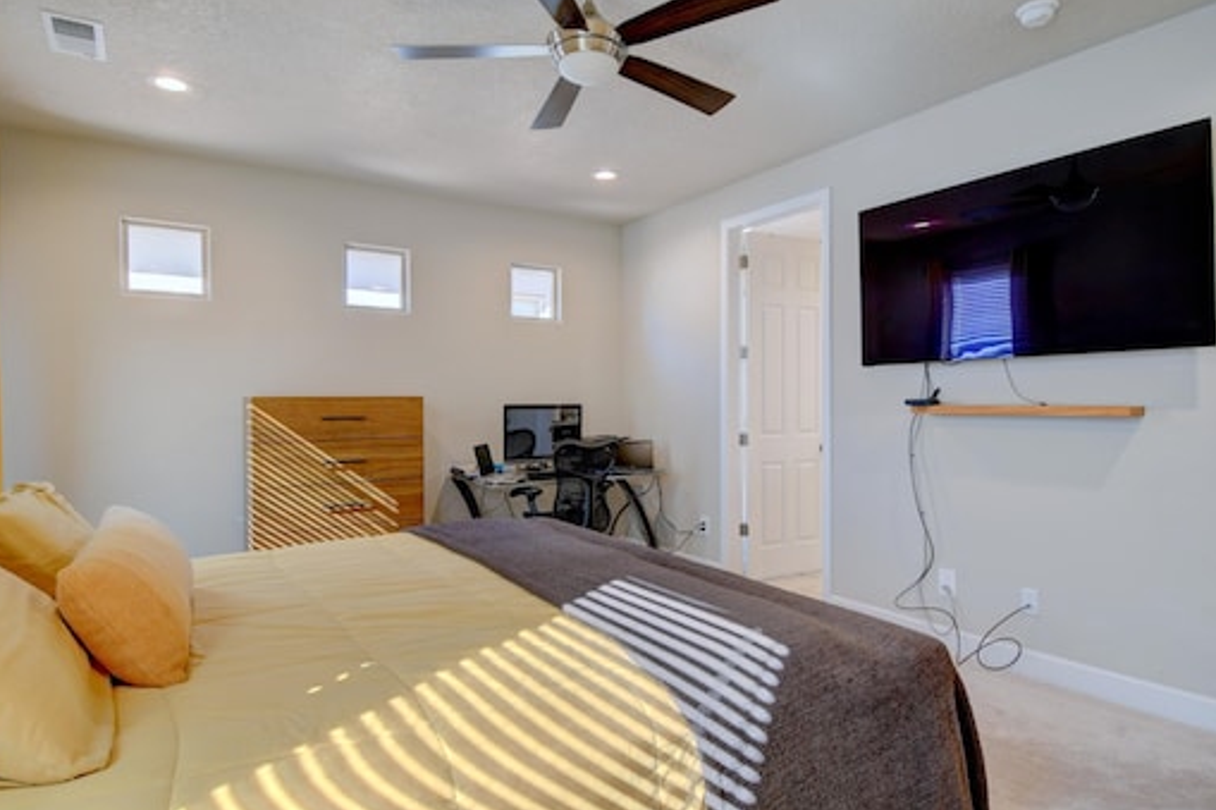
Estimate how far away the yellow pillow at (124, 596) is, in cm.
131.8
